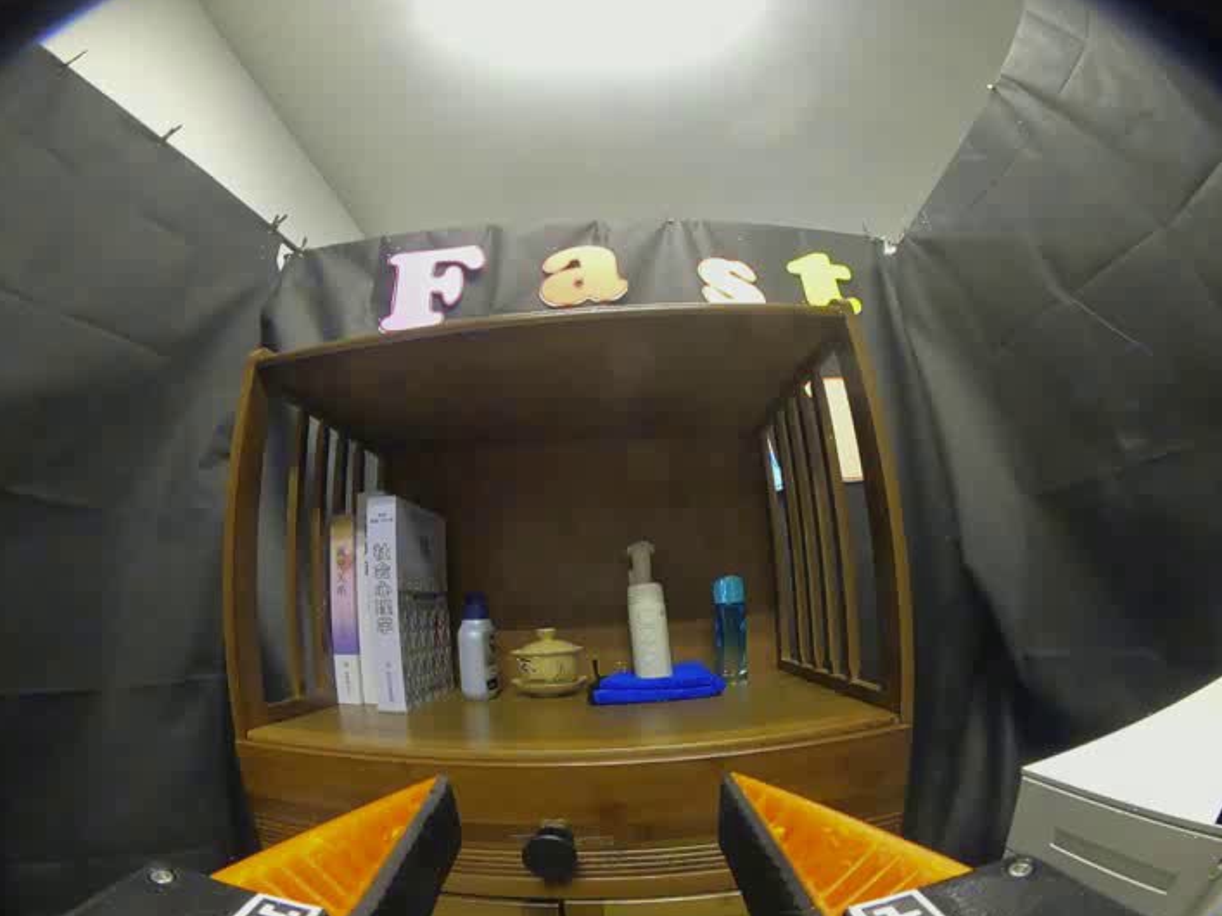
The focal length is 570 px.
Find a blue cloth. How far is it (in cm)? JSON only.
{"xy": [690, 683], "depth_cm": 56.2}
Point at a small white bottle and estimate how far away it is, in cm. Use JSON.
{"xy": [645, 593], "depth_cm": 65.6}
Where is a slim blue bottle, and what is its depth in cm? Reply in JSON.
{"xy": [730, 602], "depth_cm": 63.1}
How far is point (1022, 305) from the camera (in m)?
0.855
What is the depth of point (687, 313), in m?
0.435
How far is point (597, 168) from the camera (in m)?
1.898
